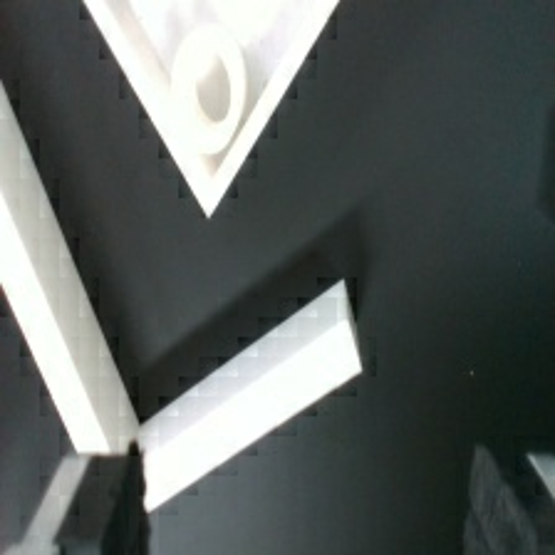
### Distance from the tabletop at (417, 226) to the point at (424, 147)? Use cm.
The distance from the point at (424, 147) to the tabletop at (417, 226) is 2.6 centimetres.

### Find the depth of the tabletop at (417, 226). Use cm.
Looking through the camera, the tabletop at (417, 226) is about 22.6 centimetres away.

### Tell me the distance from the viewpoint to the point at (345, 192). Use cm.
The point at (345, 192) appears at a camera distance of 22.4 centimetres.

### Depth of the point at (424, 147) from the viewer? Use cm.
The distance between the lens and the point at (424, 147) is 21.6 centimetres.

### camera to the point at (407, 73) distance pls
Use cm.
From where the picture was taken, the point at (407, 73) is about 20.8 centimetres away.

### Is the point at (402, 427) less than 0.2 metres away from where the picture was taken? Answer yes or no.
no

